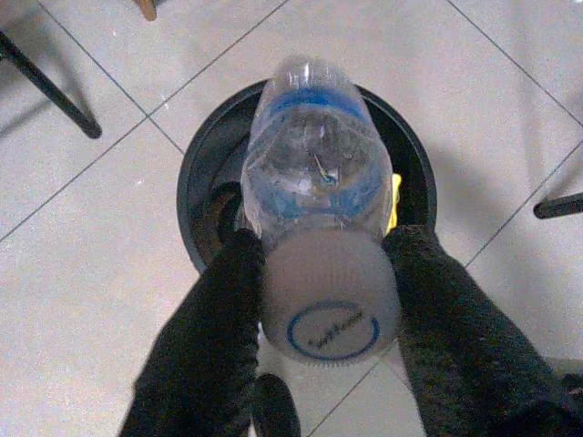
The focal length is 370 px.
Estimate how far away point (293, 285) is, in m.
0.076
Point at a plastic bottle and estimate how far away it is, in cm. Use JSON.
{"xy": [316, 175], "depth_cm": 10.2}
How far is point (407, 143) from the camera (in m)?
0.366
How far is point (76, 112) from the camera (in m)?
0.542
